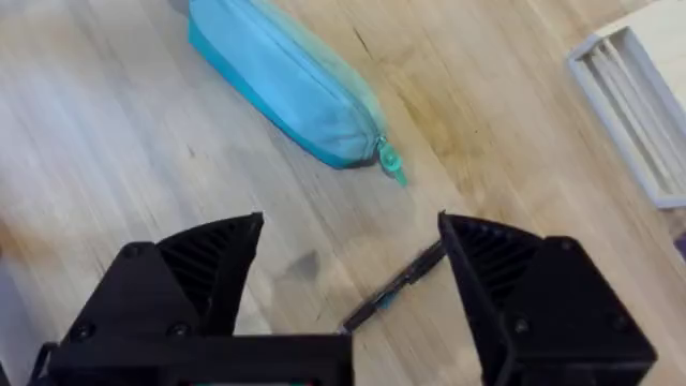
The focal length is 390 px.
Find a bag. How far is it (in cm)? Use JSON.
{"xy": [284, 79], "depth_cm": 33.2}
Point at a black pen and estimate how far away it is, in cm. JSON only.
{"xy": [397, 283], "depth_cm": 37.8}
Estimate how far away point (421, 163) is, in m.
0.402
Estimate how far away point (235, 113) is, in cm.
40.3
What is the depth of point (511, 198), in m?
0.400
